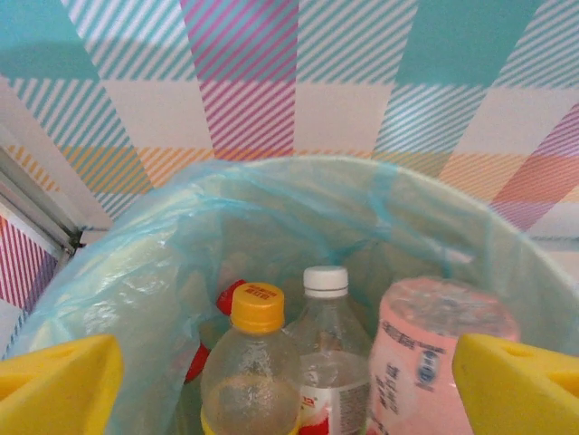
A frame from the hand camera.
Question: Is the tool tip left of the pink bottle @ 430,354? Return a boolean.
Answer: true

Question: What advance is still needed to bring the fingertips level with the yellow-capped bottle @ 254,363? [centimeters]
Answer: 7.5 cm

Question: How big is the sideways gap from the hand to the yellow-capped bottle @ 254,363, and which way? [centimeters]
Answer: left 1.7 cm

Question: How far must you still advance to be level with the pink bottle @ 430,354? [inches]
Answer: 1.5 in

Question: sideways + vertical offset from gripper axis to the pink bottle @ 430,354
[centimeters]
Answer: right 5.9 cm and down 4.1 cm

